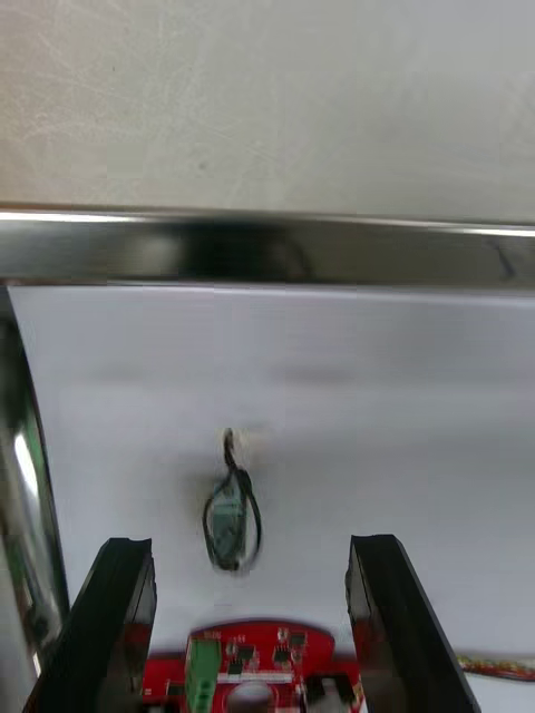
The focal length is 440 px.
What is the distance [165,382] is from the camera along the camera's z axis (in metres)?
0.113

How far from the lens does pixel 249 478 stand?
12.9 cm

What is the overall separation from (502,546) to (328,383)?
9.6cm

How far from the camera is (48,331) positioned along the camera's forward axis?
10.4 centimetres

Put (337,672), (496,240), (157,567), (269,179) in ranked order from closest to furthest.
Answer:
(496,240), (269,179), (157,567), (337,672)

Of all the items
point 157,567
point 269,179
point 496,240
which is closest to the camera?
point 496,240

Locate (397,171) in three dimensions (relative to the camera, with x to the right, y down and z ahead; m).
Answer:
(0.033, -0.041, 0.101)

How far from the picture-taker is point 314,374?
11.7 centimetres

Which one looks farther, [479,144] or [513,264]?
[479,144]

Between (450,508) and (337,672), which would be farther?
(337,672)

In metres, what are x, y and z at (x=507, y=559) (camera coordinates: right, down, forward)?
(0.090, 0.077, 0.155)

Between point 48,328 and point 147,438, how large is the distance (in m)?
0.039

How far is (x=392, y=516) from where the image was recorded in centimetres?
14.1

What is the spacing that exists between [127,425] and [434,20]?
117 millimetres

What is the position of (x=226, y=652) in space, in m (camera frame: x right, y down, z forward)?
(-0.011, 0.109, 0.154)

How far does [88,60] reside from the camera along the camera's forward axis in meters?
0.087

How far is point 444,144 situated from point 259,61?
0.045 meters

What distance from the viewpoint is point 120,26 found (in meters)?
0.085

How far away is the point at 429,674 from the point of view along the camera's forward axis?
0.221ft

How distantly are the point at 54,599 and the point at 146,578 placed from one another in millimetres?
69

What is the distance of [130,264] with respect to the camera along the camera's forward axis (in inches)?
2.89

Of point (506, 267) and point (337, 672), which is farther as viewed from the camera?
point (337, 672)

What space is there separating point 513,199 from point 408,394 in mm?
56
